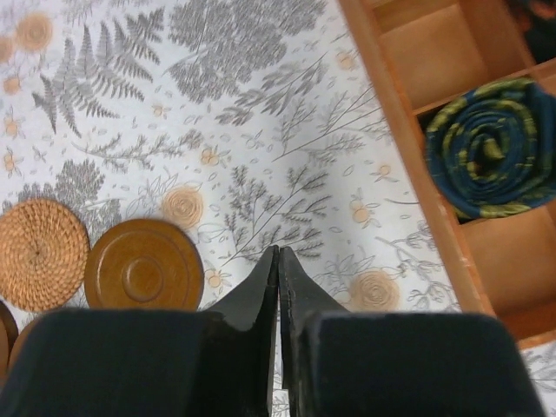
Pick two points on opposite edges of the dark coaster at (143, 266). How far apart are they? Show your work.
True size: about 10.7 cm
Opposite edges: (86, 262), (202, 265)
Size in pixels = sqrt((202 - 86)^2 + (265 - 262)^2) = 116 px
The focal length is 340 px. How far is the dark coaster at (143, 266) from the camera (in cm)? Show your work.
Distance = focal length * true size / size in pixels = 340 * 10.7 / 116 = 31.4 cm
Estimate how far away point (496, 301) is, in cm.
26.3
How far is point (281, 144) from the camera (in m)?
0.296
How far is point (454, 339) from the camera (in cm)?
3.2
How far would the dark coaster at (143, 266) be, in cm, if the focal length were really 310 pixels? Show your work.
Distance = focal length * true size / size in pixels = 310 * 10.7 / 116 = 28.6 cm
